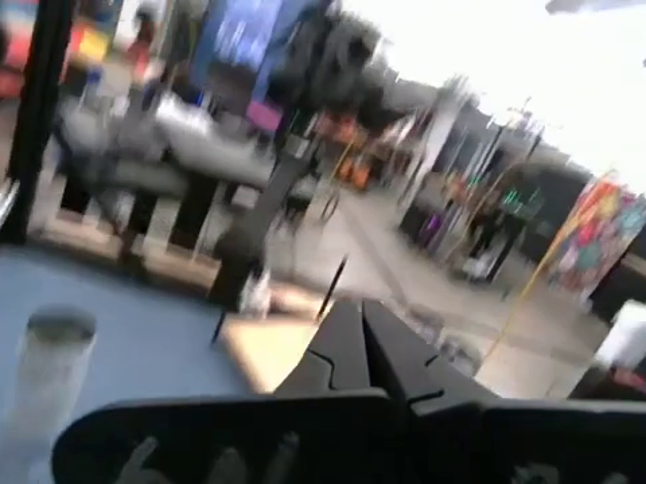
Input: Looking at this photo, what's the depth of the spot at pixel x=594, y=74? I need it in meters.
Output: ~4.014 meters
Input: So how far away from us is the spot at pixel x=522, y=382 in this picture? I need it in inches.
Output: ~119.2 inches
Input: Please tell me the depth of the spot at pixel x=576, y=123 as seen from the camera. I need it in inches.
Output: ~163.9 inches
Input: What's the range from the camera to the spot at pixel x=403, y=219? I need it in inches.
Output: ~204.2 inches
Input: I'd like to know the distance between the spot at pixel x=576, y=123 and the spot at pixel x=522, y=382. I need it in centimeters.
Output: ~262.8 centimeters
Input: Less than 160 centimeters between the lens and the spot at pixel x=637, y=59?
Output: no
